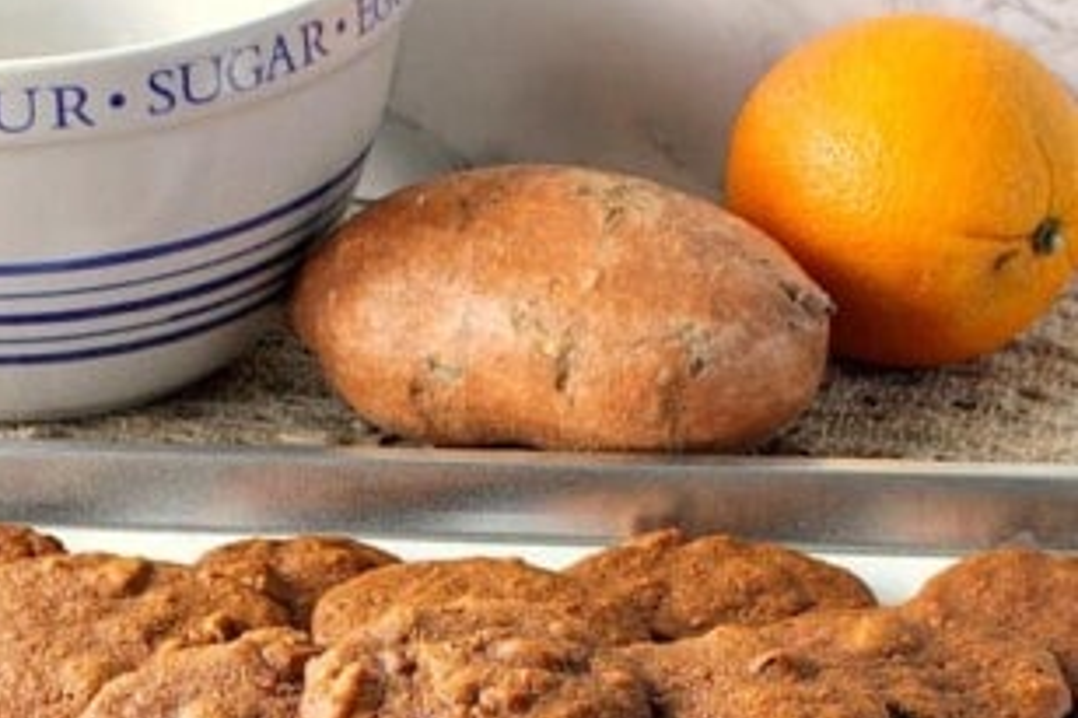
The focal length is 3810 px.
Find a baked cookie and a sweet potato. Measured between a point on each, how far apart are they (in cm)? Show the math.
Baked cookie: at (50, 649), depth ≈ 75.4 cm
Sweet potato: at (565, 313), depth ≈ 84.4 cm
Difference across the image ≈ 12.8 cm
Depth difference = 84.4 - 75.4 = 9.0 cm
Distance = sqrt(difference across the image^2 + depth difference^2) = sqrt(12.8^2 + 9.0^2) = 15.6 cm
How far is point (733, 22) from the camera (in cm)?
97.0
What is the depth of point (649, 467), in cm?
83.2
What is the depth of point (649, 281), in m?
0.843
